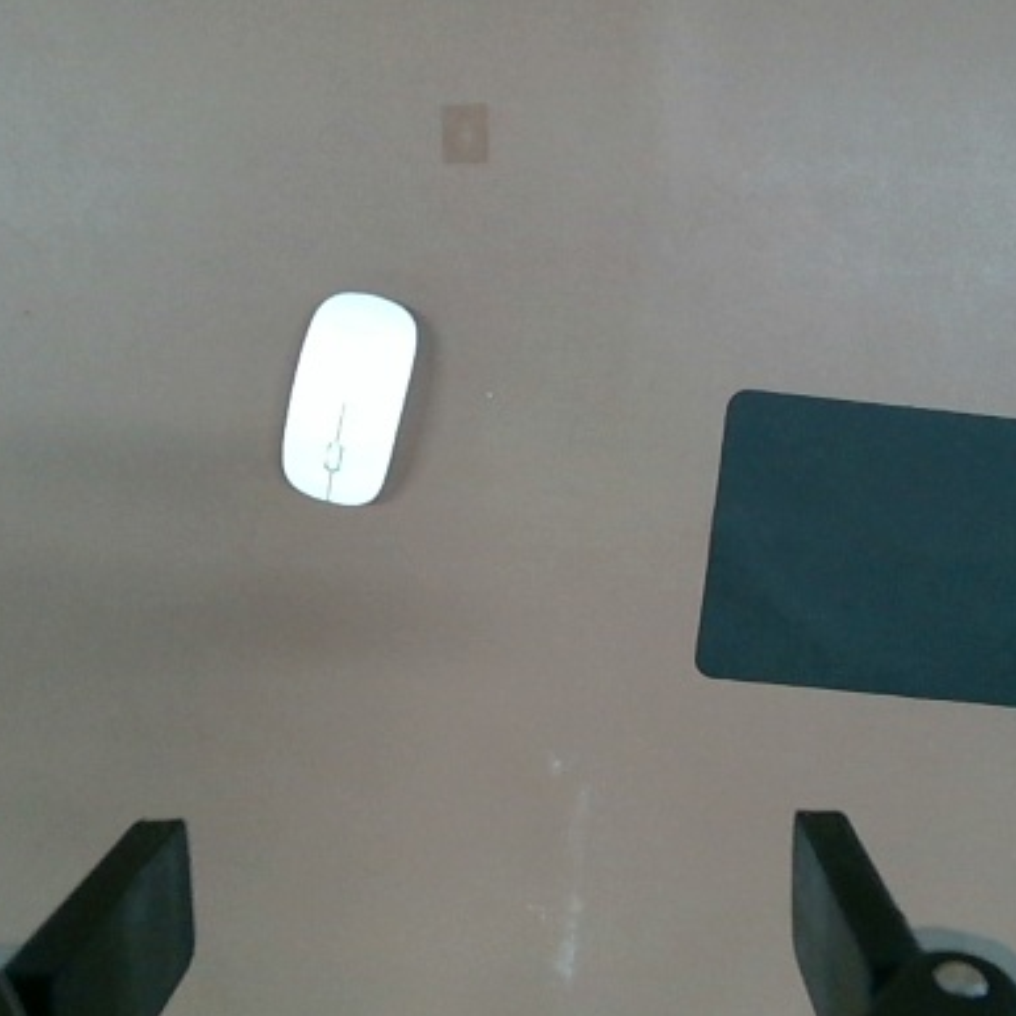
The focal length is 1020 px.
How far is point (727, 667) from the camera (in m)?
0.57
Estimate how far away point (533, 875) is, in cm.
58.8
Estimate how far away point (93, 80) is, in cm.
52.5
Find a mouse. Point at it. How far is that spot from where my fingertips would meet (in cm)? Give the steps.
Where the fingertips would meet: at (496, 834), depth ~ 16.4 cm
Mouse: at (361, 338), depth ~ 53.2 cm
Ahead = object depth - fingertip depth = 53.2 - 16.4 = 36.8 cm
Right of the fingertips ~ -9.3 cm
Down from the fingertips ~ -12.0 cm
Distance = sqrt(ahead**2 + right**2 + down**2) = sqrt(36.8**2 + (-9.3)**2 + (-12.0)**2) = 39.8 cm
